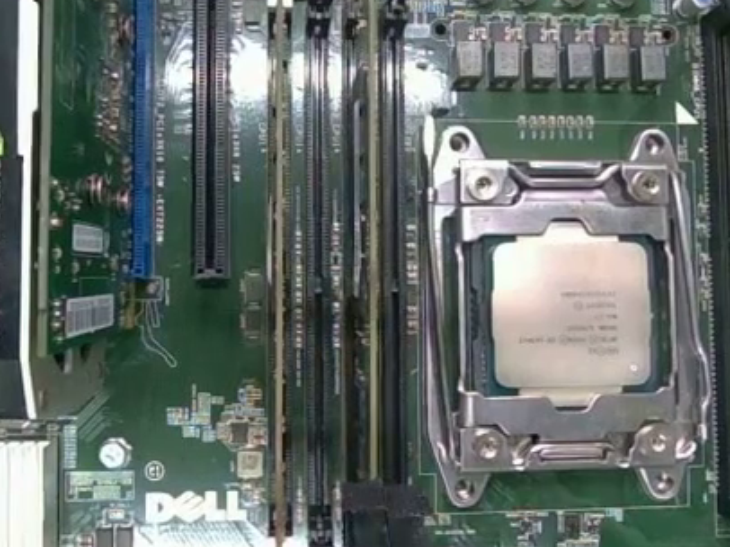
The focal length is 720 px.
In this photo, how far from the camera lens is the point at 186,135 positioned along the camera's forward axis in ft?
0.622

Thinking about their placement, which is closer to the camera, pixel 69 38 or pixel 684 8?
pixel 69 38

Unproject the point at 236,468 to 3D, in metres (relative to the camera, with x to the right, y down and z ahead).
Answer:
(-0.034, 0.052, 0.190)

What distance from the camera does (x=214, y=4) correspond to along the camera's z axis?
7.35 inches

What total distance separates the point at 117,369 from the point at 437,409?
0.281ft

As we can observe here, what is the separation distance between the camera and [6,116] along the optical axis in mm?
118

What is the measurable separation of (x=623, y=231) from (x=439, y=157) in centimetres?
5.3

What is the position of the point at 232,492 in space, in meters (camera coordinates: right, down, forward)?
(-0.035, 0.058, 0.190)

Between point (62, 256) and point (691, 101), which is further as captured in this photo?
point (691, 101)

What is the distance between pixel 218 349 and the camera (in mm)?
190

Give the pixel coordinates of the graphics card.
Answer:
[0, 161]

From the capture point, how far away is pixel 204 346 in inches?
7.45

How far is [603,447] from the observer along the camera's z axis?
0.641ft

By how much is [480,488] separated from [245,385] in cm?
6.9

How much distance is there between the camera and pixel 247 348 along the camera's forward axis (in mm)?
190

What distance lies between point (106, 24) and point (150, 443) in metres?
0.106

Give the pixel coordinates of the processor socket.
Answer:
(572, 313)

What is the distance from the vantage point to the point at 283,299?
189 millimetres
